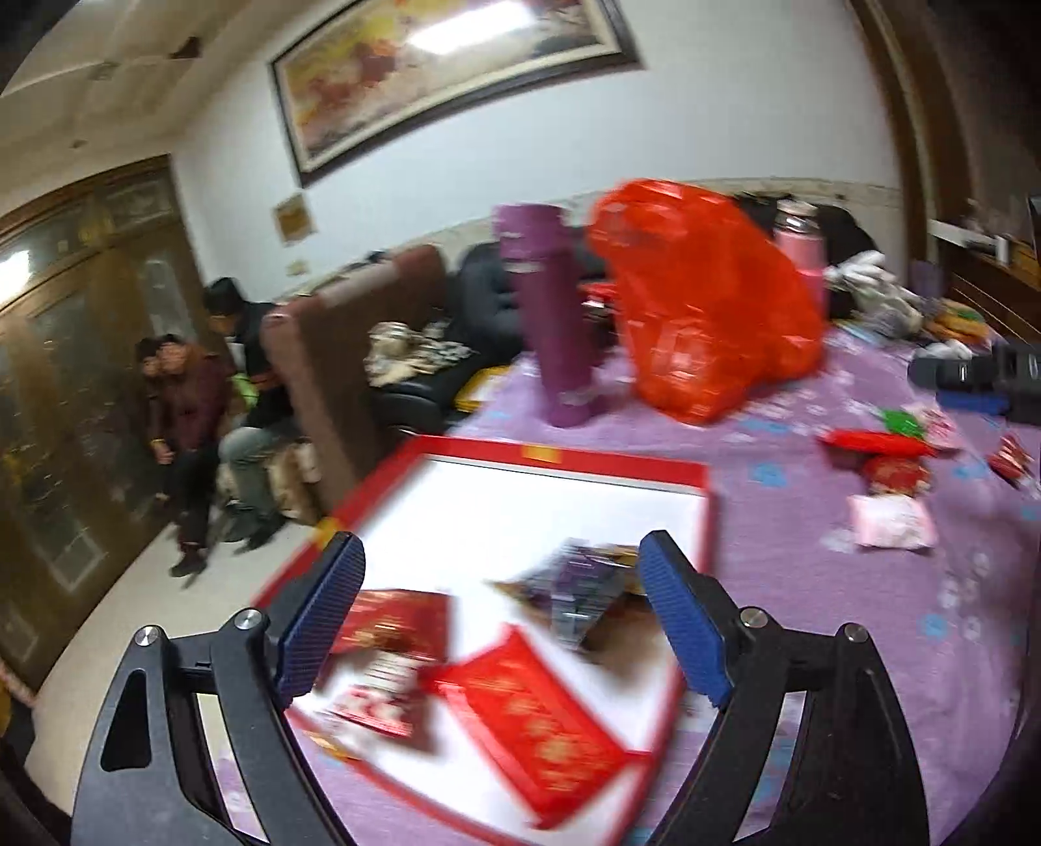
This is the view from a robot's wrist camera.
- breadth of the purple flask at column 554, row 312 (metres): 0.06
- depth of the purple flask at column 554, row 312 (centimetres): 35
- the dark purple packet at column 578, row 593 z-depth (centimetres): 18
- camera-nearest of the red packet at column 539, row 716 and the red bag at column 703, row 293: red packet
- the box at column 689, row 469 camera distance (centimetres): 27
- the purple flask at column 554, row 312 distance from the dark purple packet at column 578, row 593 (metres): 0.25
